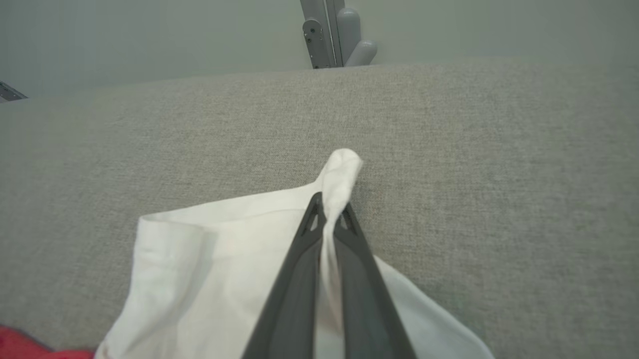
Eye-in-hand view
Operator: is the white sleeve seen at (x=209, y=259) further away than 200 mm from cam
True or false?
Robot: false
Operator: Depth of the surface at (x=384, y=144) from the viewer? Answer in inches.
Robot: 5.4 in
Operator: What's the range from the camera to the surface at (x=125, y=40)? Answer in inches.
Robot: 20.2 in
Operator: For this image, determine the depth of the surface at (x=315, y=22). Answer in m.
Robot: 0.440 m
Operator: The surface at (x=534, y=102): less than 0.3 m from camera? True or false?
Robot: true
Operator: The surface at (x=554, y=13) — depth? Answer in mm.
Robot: 361 mm
